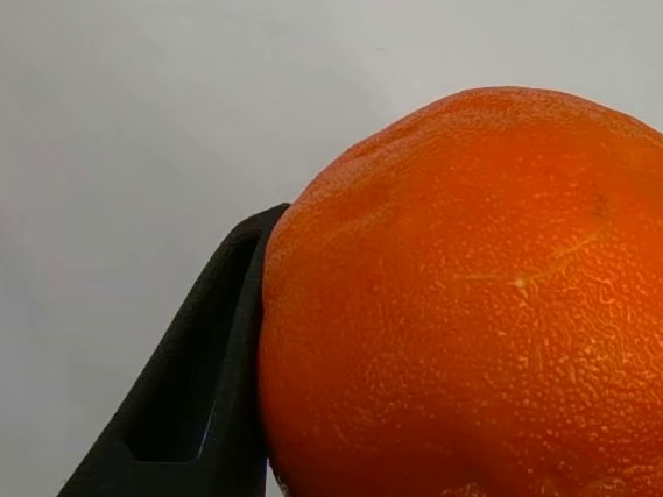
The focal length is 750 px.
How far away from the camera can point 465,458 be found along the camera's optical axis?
0.073 metres

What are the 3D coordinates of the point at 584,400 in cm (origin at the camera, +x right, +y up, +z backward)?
(2.5, -1.5, -7.0)

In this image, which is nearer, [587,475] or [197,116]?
[587,475]

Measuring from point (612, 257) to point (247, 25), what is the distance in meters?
0.166

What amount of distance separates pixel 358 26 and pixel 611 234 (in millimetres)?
161

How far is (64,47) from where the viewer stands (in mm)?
212

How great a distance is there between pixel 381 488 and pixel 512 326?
0.87 inches

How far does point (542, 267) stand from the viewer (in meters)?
0.074

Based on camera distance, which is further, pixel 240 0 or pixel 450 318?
pixel 240 0

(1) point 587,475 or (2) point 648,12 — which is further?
(2) point 648,12

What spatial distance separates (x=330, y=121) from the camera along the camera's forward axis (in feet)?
0.713

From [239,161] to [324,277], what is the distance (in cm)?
13.0

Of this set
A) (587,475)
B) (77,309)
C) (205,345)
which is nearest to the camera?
(587,475)

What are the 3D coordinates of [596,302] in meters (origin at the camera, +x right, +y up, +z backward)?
(0.027, -0.005, -0.072)

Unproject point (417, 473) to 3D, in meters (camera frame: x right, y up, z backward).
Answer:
(0.009, -0.023, -0.075)

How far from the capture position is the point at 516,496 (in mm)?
72

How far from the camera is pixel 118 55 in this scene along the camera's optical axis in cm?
21.3

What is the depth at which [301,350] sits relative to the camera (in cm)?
8.6

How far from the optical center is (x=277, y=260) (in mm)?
99

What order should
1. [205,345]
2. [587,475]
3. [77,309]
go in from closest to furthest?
[587,475] → [205,345] → [77,309]

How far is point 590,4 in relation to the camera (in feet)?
0.757

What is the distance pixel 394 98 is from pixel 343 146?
2.1cm

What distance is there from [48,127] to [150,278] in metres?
0.047
